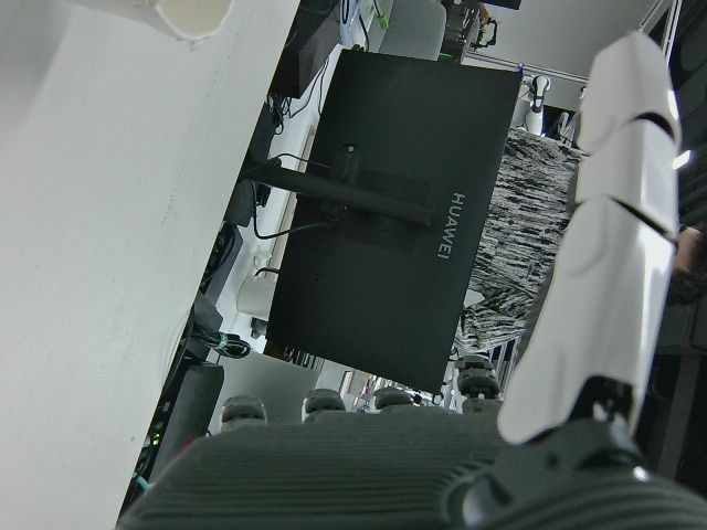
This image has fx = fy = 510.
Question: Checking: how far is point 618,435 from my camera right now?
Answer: 7.5 cm.

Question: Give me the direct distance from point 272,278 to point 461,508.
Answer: 102.2 cm.

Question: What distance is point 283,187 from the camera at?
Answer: 79.4 cm.

